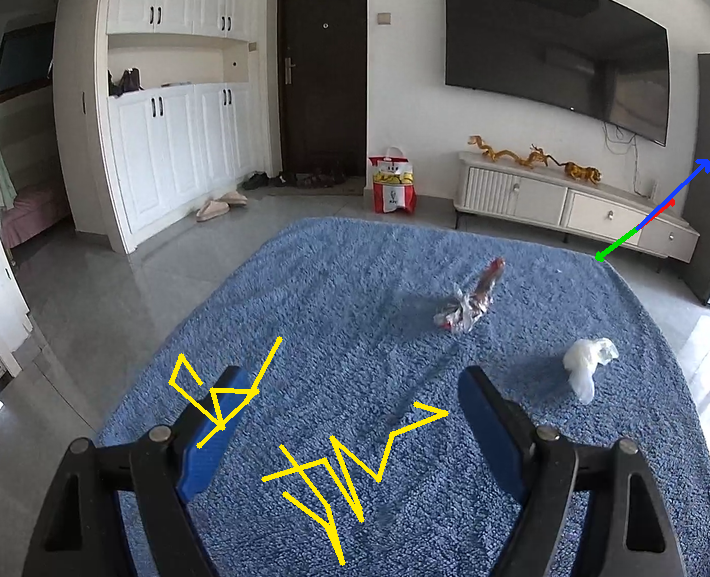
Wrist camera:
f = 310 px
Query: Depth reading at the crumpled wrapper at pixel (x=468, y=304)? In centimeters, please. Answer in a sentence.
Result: It's about 31.1 centimetres away.
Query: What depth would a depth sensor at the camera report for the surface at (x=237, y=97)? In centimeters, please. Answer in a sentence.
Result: The surface at (x=237, y=97) sits about 209.1 centimetres away.
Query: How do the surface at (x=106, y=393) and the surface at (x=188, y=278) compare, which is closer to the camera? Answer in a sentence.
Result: The surface at (x=106, y=393) is closer to the camera.
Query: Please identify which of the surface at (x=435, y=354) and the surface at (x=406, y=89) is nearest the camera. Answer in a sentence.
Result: It's the surface at (x=435, y=354).
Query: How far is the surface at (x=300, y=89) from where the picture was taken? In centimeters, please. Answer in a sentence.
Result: That's 231.8 centimetres.
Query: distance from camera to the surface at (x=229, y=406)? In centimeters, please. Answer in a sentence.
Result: It's 9.2 centimetres away.
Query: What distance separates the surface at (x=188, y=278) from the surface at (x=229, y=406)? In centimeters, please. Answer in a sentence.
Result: That's roughly 144.3 centimetres.
